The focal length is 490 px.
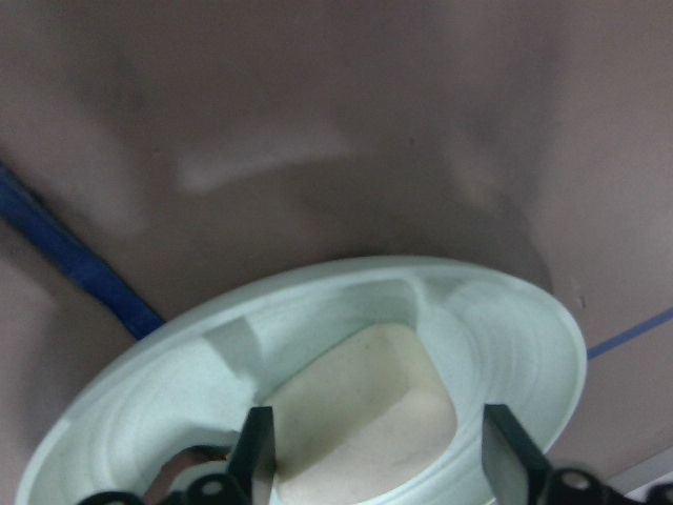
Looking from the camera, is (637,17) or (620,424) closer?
(637,17)

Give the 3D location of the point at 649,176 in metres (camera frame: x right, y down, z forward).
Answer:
(0.106, -0.026, 0.166)

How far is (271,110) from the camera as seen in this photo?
0.11m

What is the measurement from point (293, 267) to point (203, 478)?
0.06 metres

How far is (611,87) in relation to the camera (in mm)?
138

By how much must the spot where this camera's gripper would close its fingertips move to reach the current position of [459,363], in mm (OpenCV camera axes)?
(35, -14, 34)

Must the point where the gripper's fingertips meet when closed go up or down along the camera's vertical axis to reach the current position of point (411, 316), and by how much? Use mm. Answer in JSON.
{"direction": "up", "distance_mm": 36}

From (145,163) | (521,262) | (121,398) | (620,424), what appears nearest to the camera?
(145,163)

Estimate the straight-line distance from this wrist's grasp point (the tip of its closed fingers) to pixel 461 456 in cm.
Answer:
9.4

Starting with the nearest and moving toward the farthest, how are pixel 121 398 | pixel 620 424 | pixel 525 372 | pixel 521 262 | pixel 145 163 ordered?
pixel 145 163, pixel 121 398, pixel 521 262, pixel 525 372, pixel 620 424

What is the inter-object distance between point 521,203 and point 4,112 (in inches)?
5.46

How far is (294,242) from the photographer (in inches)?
5.44

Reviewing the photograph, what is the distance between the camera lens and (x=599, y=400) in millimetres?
266

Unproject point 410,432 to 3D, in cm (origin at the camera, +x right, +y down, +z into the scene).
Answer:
(2.0, 5.3, 14.1)

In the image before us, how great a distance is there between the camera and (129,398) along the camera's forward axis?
0.489ft

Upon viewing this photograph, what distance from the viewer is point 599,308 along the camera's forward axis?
208mm

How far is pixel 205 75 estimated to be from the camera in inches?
4.09

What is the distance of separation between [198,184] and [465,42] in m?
0.07

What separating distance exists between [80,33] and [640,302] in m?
0.23

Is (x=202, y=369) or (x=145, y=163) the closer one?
(x=145, y=163)

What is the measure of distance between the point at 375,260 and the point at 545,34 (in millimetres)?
73

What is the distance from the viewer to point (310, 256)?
143mm

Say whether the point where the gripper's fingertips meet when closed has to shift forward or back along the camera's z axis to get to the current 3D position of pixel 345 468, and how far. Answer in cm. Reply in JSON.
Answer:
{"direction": "back", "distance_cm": 1.8}

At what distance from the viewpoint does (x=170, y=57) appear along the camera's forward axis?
0.327 feet

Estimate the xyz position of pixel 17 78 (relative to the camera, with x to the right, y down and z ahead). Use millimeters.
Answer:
(-63, -34, 94)

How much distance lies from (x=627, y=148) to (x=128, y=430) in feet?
0.61

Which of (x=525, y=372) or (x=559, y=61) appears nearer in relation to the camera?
(x=559, y=61)
